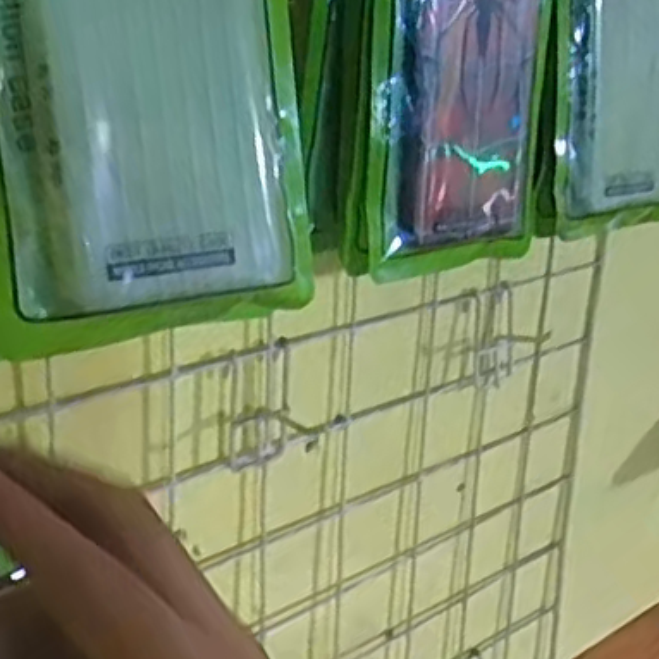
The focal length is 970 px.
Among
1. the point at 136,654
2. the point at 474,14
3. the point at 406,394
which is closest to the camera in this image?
the point at 136,654

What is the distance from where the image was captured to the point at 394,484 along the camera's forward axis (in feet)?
1.997

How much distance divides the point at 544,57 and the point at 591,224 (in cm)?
9.4

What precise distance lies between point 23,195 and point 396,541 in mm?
402

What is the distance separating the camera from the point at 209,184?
1.059 feet

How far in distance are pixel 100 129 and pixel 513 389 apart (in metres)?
0.418

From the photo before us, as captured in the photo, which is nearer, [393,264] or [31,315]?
[31,315]

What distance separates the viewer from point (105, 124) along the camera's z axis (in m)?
0.303

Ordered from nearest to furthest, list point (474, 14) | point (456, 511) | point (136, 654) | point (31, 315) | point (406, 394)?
1. point (136, 654)
2. point (31, 315)
3. point (474, 14)
4. point (406, 394)
5. point (456, 511)

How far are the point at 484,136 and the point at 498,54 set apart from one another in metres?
0.039

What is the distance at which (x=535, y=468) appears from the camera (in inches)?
28.00

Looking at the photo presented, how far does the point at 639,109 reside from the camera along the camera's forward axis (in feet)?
1.632

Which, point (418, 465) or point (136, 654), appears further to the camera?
point (418, 465)

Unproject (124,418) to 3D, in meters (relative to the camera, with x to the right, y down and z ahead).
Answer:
(-0.098, 0.043, 0.477)

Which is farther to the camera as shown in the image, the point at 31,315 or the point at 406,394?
the point at 406,394

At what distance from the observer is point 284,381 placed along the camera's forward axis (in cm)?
51.0

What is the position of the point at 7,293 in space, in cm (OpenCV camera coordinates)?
(-9.5, -1.1, 29.5)

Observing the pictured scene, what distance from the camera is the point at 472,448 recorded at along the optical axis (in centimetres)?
64.9

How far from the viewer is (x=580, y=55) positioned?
473 millimetres

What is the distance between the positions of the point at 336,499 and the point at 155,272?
0.294 meters

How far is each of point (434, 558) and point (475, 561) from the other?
0.151ft

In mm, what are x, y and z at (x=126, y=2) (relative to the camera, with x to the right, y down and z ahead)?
(-63, -102, 303)

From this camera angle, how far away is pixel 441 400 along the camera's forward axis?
609 millimetres
